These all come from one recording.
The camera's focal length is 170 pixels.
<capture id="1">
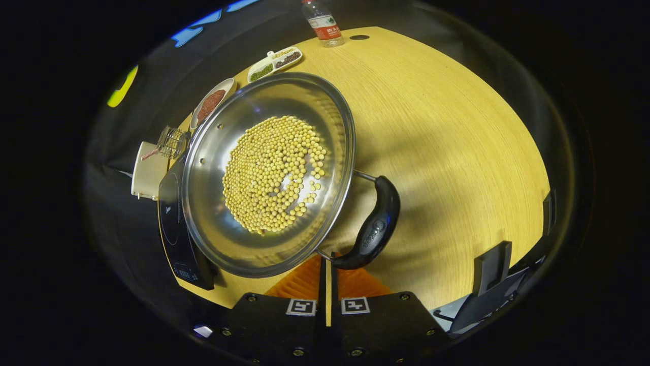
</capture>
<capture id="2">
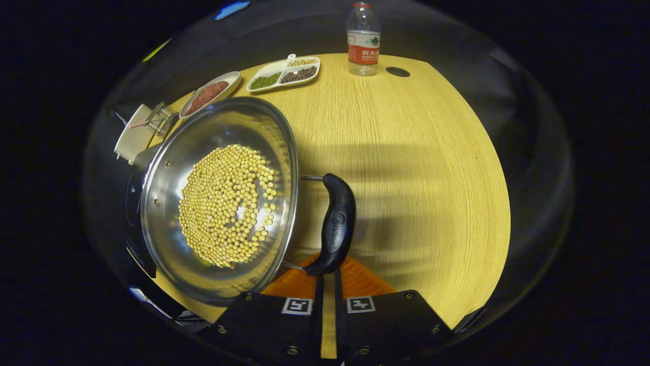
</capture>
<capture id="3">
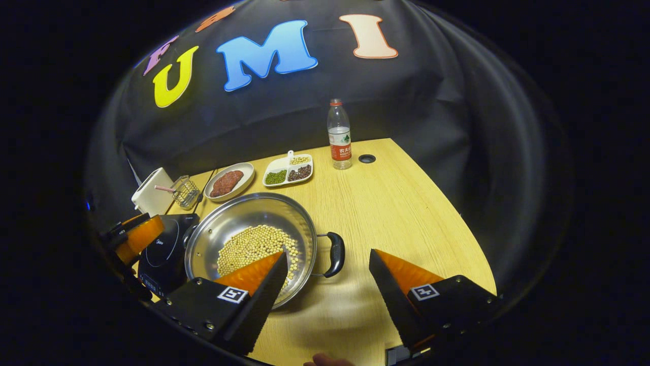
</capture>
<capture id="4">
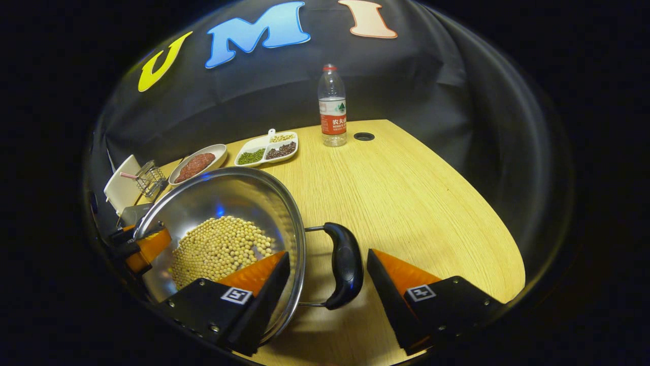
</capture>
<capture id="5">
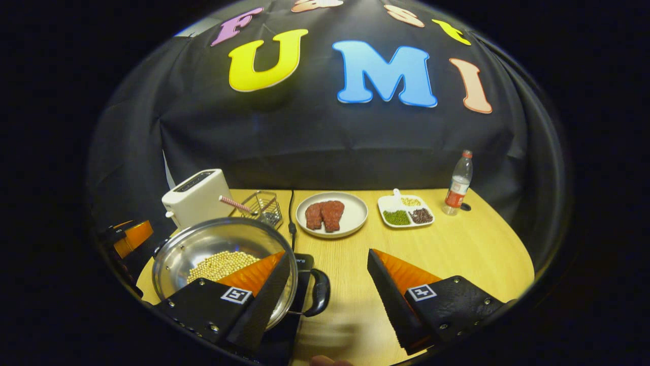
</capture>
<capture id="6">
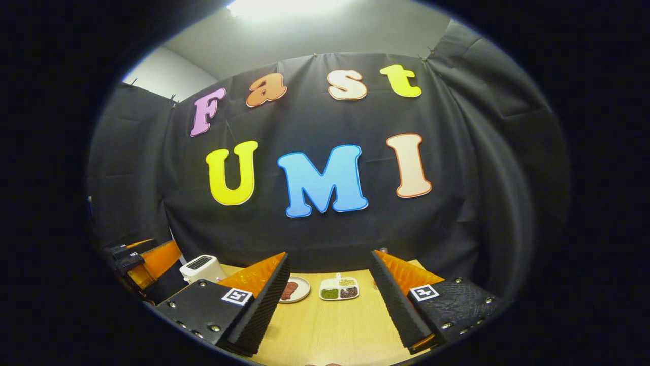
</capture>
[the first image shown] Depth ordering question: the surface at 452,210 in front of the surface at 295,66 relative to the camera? Yes.
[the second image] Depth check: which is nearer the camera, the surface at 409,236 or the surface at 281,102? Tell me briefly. The surface at 409,236 is closer.
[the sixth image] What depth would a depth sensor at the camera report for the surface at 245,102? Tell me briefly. Around 60.9 centimeters.
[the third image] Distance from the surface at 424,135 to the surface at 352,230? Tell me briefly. Around 57.0 centimeters.
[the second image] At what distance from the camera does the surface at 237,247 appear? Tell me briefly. It's about 16.4 centimeters away.
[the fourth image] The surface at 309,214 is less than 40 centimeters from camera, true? Yes.
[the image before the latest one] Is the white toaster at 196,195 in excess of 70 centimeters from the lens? No.
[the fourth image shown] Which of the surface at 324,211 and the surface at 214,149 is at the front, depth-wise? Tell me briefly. The surface at 324,211 is nearer.
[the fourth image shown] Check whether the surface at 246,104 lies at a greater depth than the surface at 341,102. Yes.
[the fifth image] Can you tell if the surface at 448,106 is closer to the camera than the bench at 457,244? No.
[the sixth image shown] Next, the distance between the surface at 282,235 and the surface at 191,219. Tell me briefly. They're about 62.0 centimeters apart.
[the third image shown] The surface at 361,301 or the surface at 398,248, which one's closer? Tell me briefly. Should be the surface at 361,301.
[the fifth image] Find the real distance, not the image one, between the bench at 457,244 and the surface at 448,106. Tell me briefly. I'd say 49.3 centimeters.
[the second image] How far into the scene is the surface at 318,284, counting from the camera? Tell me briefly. The camera is 8.9 centimeters from the surface at 318,284.
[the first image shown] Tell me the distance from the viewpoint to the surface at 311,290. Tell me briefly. The depth is 8.1 centimeters.
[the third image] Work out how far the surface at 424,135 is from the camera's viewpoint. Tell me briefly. 57.1 centimeters.
